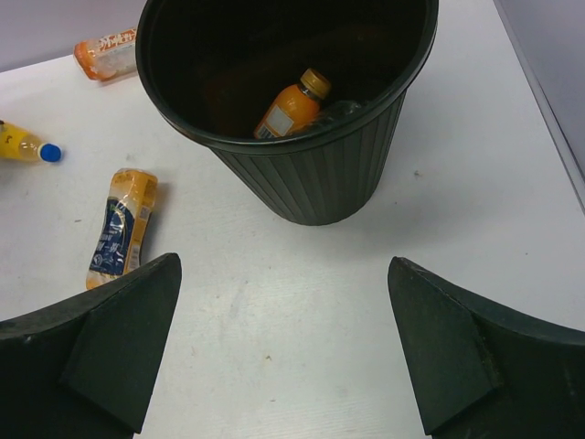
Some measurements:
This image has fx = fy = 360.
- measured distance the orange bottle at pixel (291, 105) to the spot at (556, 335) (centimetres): 42.8
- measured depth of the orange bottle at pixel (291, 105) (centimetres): 45.9
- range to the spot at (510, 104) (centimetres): 49.7
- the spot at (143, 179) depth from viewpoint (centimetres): 50.2
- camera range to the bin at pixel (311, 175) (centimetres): 30.4
